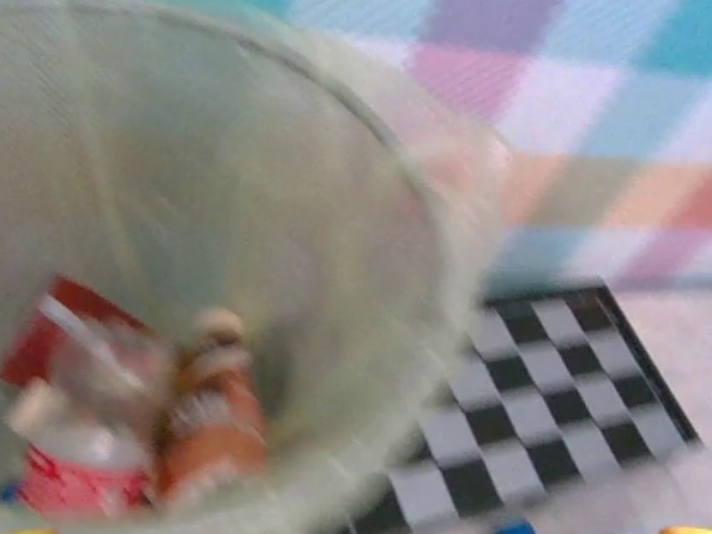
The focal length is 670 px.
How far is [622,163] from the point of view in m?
0.590

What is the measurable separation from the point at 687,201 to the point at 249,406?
1.642ft

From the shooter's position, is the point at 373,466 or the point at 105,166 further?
the point at 105,166

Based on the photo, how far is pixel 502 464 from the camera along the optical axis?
510mm

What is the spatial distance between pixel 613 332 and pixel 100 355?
0.463m

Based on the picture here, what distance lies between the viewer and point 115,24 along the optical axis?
13.14 inches

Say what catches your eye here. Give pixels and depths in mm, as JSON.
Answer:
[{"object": "bin", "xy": [452, 250], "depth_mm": 278}]

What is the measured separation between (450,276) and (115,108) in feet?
0.684

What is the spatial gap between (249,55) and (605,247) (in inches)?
18.81

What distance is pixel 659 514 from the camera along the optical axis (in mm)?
570

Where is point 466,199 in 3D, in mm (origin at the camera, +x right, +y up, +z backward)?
(48, 29, -297)

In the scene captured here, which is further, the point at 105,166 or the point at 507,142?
the point at 507,142

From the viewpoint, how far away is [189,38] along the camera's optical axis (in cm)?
34.2

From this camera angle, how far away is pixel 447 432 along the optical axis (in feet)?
1.683

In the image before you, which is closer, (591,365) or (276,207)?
(276,207)

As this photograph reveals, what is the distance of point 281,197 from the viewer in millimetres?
375

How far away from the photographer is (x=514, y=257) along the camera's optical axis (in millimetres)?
667

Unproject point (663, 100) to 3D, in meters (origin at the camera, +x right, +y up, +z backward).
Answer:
(0.242, 0.131, -0.538)
